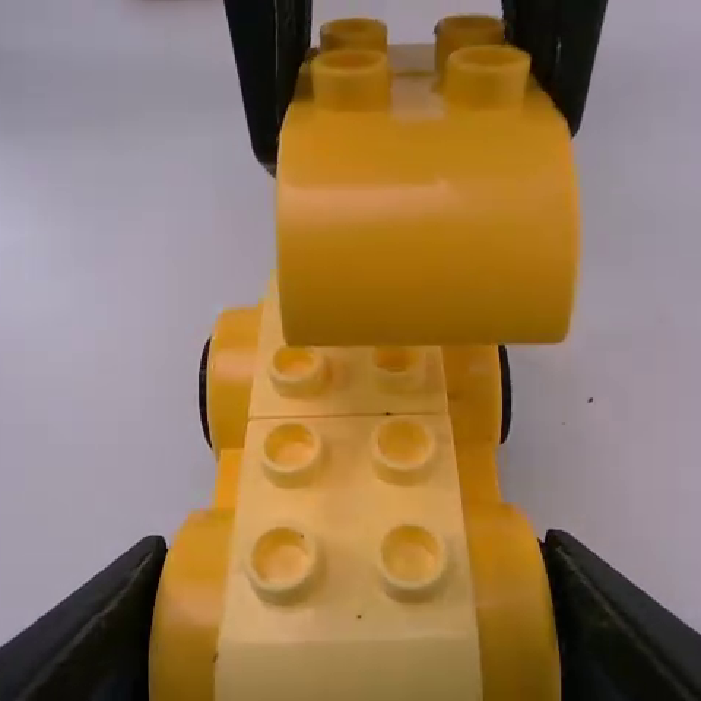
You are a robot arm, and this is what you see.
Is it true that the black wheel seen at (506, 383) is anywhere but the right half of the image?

no

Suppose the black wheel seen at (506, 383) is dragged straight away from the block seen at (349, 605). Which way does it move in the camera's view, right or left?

right

